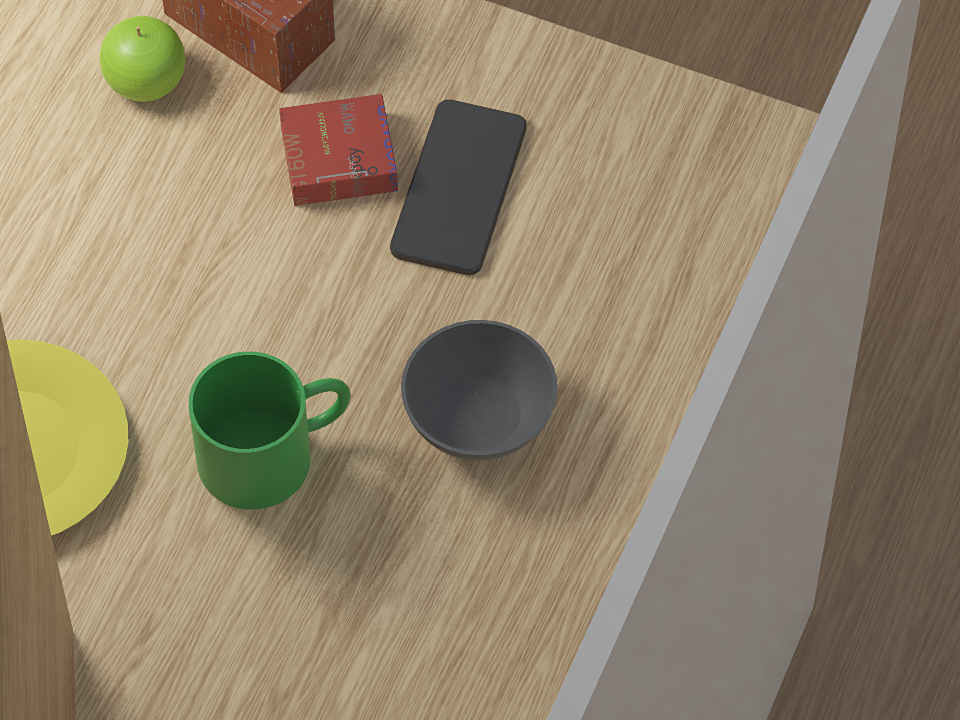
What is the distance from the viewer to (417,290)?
2.706 m

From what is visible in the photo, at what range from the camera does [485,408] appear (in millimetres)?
2648

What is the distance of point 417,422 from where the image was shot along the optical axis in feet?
8.577

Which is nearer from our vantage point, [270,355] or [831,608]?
[270,355]

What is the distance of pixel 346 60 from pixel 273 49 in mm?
84

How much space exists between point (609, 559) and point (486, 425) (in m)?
0.143

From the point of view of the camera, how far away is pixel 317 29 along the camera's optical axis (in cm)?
278.6

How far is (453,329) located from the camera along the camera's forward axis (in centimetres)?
264.0

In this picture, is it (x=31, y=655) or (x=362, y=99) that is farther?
(x=362, y=99)

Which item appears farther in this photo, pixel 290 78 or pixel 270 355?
pixel 290 78

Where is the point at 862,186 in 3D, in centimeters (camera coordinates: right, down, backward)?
(29.2, -13.2, -269.3)

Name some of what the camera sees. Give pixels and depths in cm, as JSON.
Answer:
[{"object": "phone", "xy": [458, 187], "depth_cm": 274.4}, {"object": "mug", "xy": [256, 427], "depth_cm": 264.0}]

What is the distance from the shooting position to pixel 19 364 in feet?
8.725

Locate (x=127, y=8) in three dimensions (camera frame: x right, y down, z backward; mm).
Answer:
(-284, -283, -2842)

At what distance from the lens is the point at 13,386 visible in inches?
87.73

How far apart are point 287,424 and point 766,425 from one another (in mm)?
358

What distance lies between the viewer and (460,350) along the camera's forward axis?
265.4 centimetres

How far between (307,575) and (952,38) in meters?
1.523
